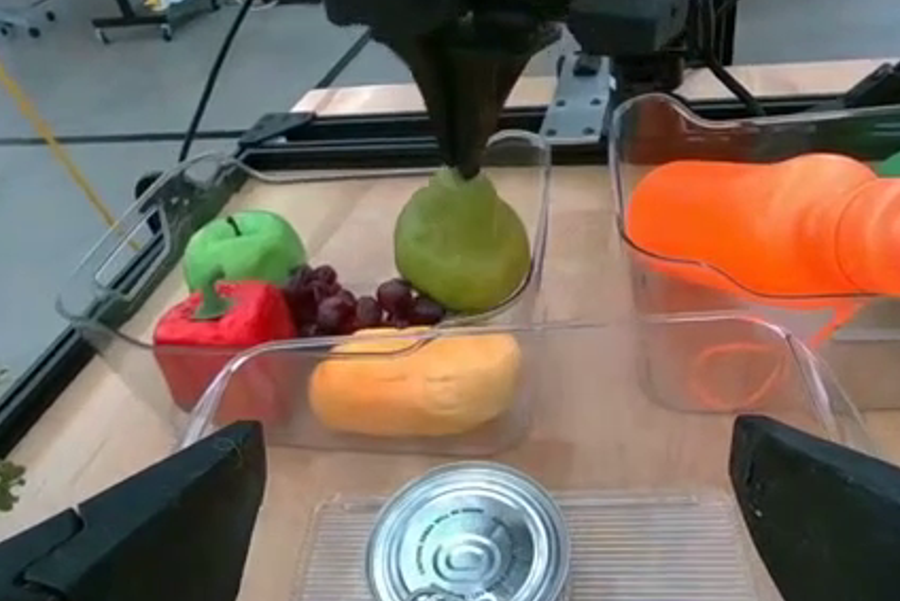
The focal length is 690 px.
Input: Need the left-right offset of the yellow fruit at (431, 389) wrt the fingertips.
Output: 0.5 inches to the left, roughly.
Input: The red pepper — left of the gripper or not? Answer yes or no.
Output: Yes.
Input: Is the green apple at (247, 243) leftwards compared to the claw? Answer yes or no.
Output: Yes.
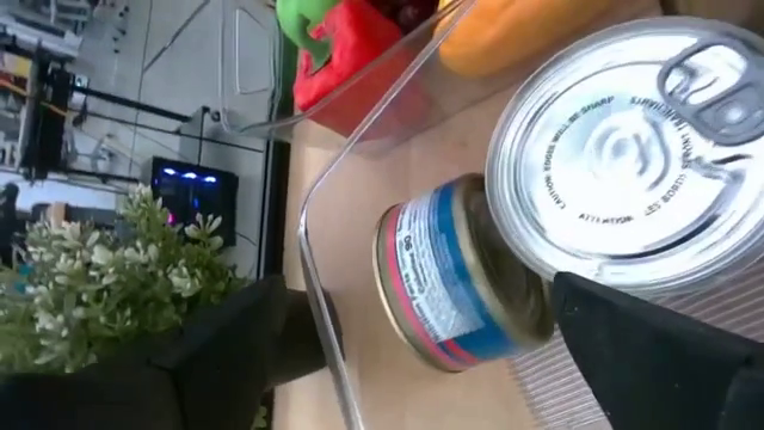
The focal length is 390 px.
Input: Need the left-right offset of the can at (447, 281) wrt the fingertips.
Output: 0.5 inches to the right, roughly.
